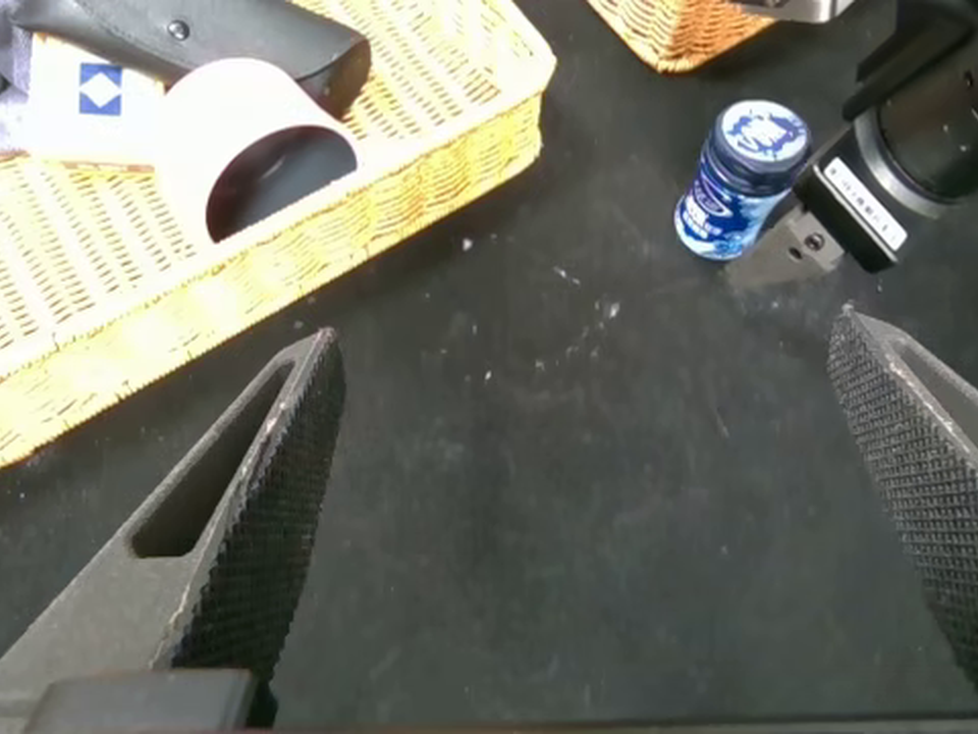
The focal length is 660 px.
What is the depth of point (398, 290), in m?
0.363
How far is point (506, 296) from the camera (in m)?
0.366
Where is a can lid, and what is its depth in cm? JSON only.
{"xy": [761, 131], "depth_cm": 31.2}
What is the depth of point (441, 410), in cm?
33.9
